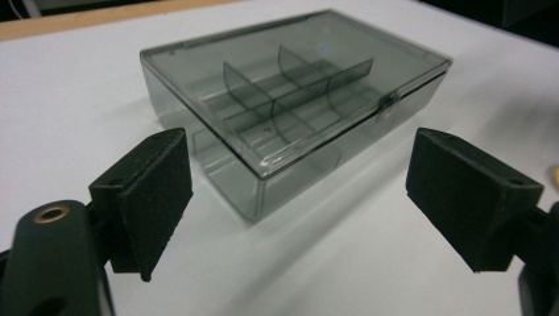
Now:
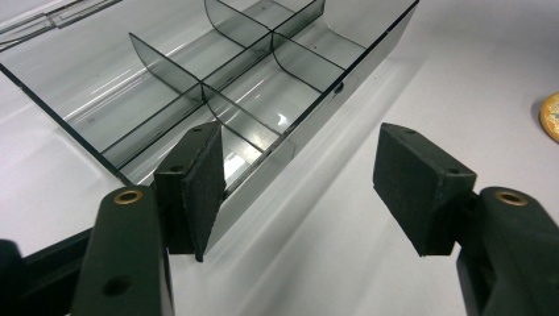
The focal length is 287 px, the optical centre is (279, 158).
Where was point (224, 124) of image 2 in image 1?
[282, 136]
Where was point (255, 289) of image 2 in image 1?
[293, 258]
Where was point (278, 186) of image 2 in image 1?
[320, 189]
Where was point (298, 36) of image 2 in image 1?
[347, 86]
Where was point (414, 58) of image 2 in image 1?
[441, 118]
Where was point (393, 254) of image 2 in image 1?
[412, 257]
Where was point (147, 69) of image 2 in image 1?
[227, 91]
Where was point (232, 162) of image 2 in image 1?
hidden
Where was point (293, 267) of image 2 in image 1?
[326, 250]
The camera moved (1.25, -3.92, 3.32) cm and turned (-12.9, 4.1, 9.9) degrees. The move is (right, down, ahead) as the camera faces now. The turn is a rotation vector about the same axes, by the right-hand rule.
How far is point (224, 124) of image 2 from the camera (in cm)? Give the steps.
Same point in image 1: (282, 136)
Lens distortion: small
With the camera's turn undone = (282, 136) rotated by (12.9, -4.1, -9.9) degrees = (251, 71)
Parallax in y = 71 - 124 = -53 px
Pixels from centre = 71 - 158 = -87 px
Depth = (focal length * move down - pixels from centre * move ahead) / parallax = (287 * (-3.92) - (-87) * 3.32) / (-53) = (-1125.04 - (-288.84)) / (-53) = -836.2 / (-53) = 15.8 cm
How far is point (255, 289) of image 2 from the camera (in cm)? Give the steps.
Same point in image 1: (293, 258)
Lens distortion: small
With the camera's turn undone = (293, 258) rotated by (12.9, -4.1, -9.9) degrees = (283, 188)
Parallax in y = 188 - 289 = -101 px
Pixels from centre = 188 - 158 = 30 px
Depth = (focal length * move down - pixels from centre * move ahead) / parallax = (287 * (-3.92) - 30 * 3.32) / (-101) = (-1125.04 - 99.6) / (-101) = -1224.64 / (-101) = 12.1 cm
